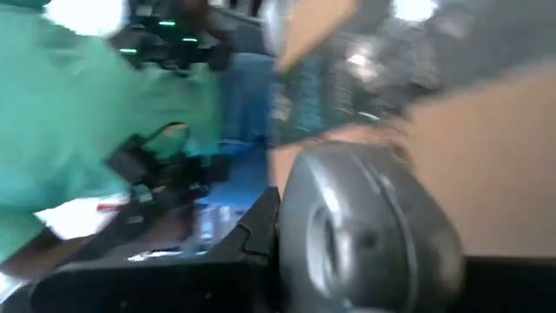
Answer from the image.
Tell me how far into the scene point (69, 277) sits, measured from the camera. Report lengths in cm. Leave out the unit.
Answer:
3.6
